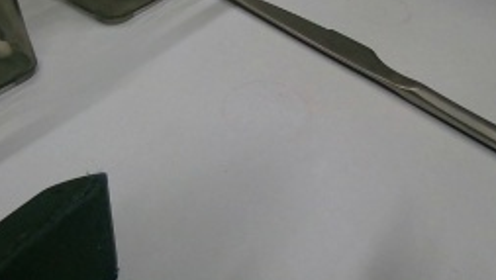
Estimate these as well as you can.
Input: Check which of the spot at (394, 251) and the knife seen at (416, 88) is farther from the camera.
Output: The farther one is the knife seen at (416, 88).
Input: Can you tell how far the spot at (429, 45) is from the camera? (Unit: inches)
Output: The spot at (429, 45) sits about 9.3 inches away.
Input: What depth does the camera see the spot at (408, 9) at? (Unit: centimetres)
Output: Looks like 26.1 centimetres.
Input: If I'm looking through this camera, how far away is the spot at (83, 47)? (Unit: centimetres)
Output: The depth is 20.9 centimetres.
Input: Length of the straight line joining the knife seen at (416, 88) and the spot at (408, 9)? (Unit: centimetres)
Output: Straight line: 8.5 centimetres.
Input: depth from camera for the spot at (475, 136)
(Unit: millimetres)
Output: The camera is 186 millimetres from the spot at (475, 136).
